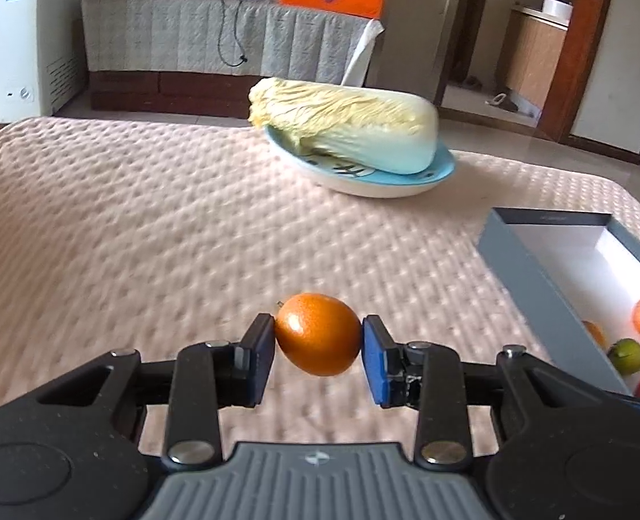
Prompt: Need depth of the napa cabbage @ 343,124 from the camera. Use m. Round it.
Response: About 0.40 m

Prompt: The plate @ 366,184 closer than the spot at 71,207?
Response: Nope

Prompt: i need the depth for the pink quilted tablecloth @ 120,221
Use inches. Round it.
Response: About 12 in

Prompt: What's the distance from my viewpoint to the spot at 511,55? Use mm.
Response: About 2958 mm

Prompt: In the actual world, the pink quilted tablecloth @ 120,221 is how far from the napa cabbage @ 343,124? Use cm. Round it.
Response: About 23 cm

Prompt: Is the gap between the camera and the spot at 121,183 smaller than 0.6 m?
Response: Yep

